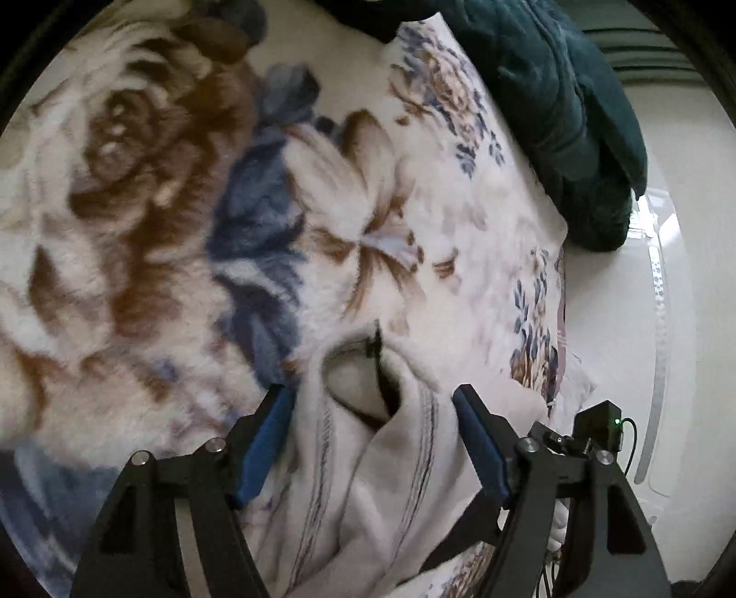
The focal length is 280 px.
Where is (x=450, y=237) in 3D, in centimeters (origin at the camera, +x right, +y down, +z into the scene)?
(5.5, -5.0, 18.0)

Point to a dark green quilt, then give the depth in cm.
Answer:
(566, 115), 25.6 cm

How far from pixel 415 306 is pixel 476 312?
7.8 cm

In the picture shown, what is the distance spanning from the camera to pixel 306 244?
10.6 cm

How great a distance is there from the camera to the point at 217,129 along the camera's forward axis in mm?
76

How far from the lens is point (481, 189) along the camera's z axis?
21.9cm

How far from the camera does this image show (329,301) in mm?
114

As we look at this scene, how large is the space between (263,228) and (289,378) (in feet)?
0.185

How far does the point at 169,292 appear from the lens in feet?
0.228

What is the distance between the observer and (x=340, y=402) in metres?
0.107

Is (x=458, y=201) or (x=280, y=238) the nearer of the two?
(x=280, y=238)

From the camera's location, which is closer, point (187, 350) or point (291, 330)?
point (187, 350)

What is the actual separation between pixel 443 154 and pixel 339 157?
3.99 inches

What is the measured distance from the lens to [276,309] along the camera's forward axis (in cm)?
9.7

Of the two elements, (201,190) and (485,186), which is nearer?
(201,190)

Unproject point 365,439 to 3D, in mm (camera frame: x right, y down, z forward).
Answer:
(-2, 52, 105)

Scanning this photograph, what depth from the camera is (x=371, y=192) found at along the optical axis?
131mm

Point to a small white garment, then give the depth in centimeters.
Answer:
[381, 465], 9.6 centimeters

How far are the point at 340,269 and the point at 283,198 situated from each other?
0.127ft

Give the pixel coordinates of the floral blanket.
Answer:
[183, 207]
